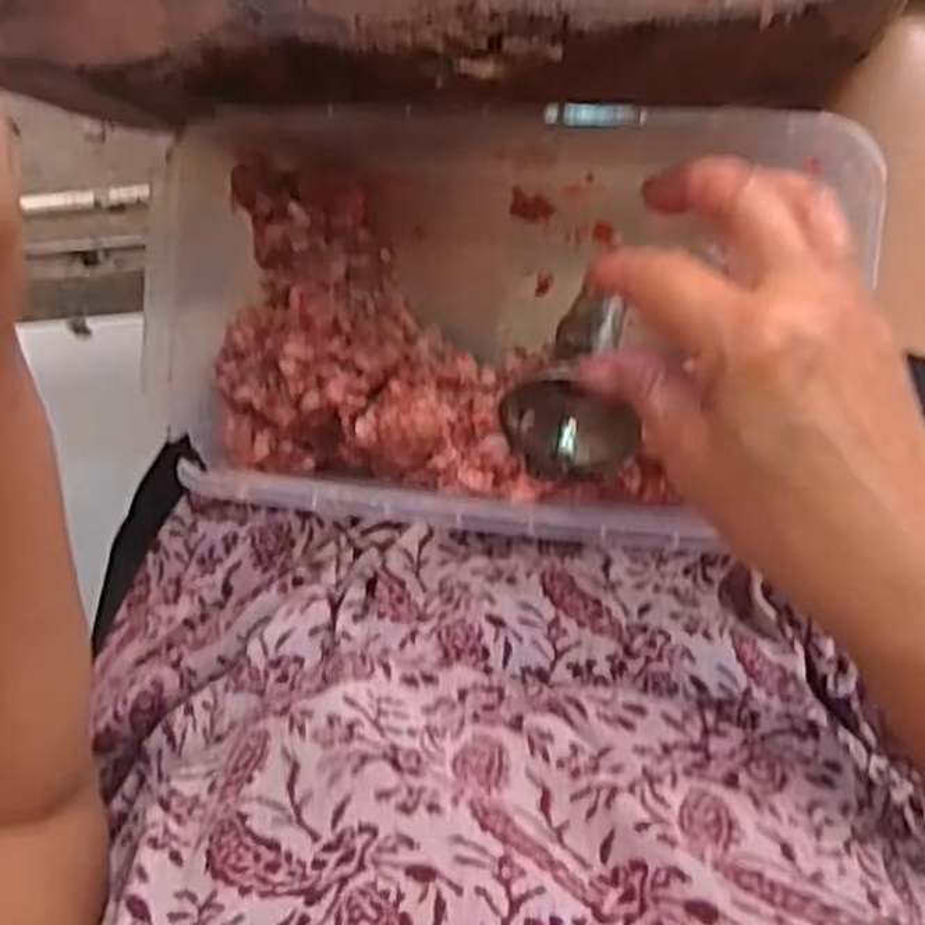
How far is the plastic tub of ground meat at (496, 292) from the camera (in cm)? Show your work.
Edges: (146, 250), (878, 283)
Physical span ≈ 29.6 cm
Span in the image = √((878 - 146)² + (283 - 250)²) = 733 px
Focal length ≈ 950 px
Distance = focal length · physical span / span in the image = 950 · 29.6 / 733 = 38.4 cm
